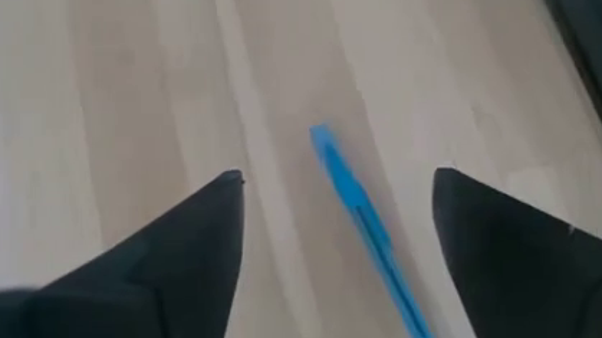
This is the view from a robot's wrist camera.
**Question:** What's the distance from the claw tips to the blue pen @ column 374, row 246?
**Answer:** Looks like 113 millimetres.

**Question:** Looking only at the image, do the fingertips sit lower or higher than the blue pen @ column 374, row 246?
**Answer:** In the image, the fingertips appear higher than the blue pen @ column 374, row 246.

